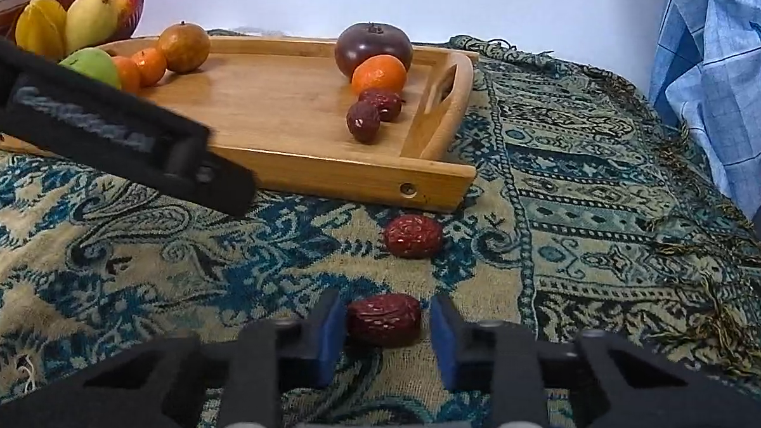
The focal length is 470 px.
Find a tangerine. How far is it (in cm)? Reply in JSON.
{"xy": [384, 71], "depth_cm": 33.1}
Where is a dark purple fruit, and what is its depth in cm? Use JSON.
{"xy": [363, 40], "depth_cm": 36.7}
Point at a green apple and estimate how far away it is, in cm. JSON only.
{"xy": [99, 63], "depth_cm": 28.6}
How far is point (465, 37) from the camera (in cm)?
58.0
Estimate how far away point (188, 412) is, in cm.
7.2
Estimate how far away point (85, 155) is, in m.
0.101
